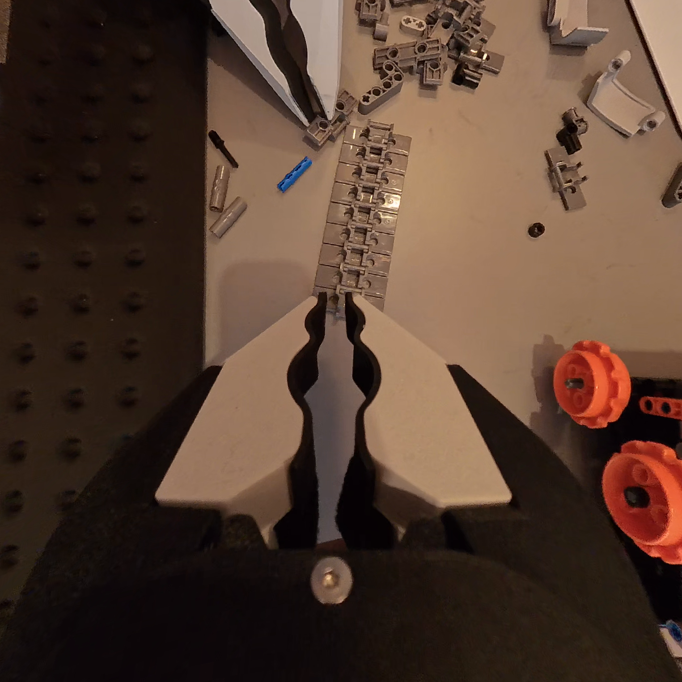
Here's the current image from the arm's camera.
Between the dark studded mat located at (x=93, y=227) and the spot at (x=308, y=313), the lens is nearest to the spot at (x=308, y=313).
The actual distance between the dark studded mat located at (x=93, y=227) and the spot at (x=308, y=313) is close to 128 mm.
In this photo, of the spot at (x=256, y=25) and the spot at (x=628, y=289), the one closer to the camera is the spot at (x=256, y=25).
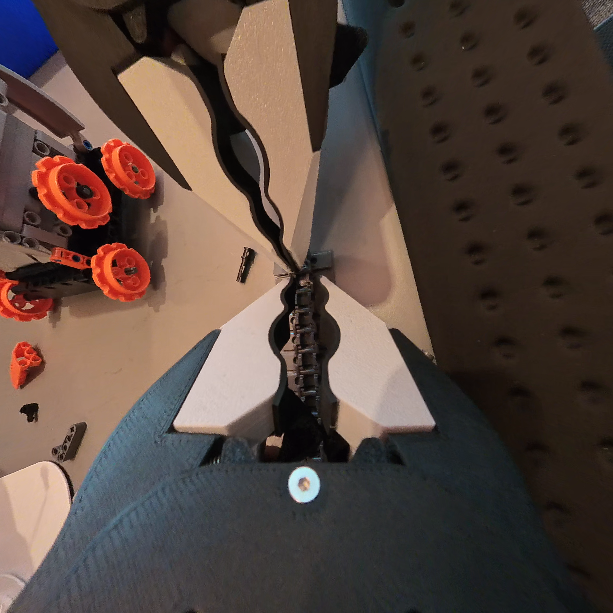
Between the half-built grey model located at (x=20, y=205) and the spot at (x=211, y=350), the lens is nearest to the spot at (x=211, y=350).
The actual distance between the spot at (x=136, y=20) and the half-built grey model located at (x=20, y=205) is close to 133 mm.
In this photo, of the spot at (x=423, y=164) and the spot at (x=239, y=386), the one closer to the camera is the spot at (x=239, y=386).
